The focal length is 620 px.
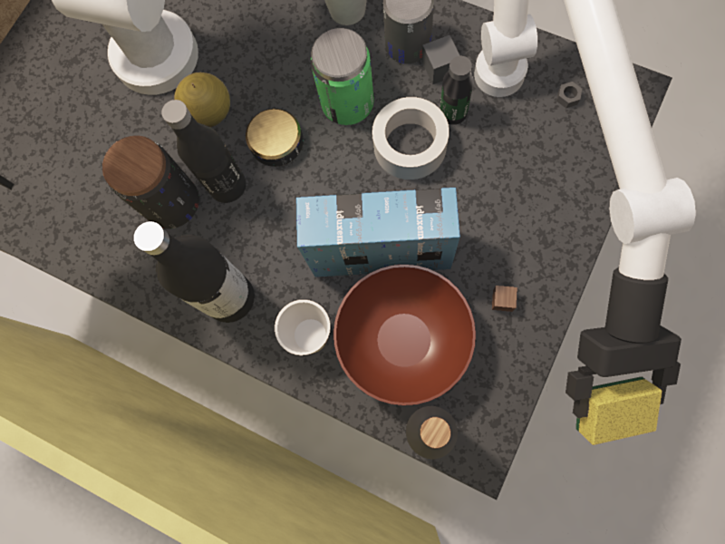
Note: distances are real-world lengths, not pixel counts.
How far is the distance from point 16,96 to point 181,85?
1.039ft

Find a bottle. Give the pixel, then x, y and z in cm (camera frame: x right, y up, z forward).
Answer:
(205,154), at (-20.6, 15.4, 81.6)

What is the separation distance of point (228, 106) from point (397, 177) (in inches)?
11.14

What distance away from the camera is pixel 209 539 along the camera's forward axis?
0.598 metres

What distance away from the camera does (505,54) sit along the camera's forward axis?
878 mm

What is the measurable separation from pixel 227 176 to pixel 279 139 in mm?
107

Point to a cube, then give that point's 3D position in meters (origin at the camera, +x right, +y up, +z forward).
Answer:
(504,298), at (0.197, -0.037, 0.868)

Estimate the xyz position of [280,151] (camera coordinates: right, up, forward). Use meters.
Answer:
(-0.123, 0.181, 0.939)

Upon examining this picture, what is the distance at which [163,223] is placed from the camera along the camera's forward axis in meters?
0.926

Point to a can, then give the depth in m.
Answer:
(275, 137), 0.945 m

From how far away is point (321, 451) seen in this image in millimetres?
1543

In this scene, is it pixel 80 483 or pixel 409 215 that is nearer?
pixel 80 483

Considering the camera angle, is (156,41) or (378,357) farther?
(156,41)

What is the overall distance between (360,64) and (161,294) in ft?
1.447

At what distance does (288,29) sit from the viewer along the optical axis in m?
1.031

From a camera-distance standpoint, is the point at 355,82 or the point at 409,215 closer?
the point at 409,215

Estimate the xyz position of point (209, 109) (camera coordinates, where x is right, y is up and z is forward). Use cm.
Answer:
(-22.9, 24.4, 93.5)

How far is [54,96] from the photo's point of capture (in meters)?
1.029

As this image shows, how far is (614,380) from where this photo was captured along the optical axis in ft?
5.050

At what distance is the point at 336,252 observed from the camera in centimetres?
80.3

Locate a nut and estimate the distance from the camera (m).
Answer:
[570,89], 0.963 m
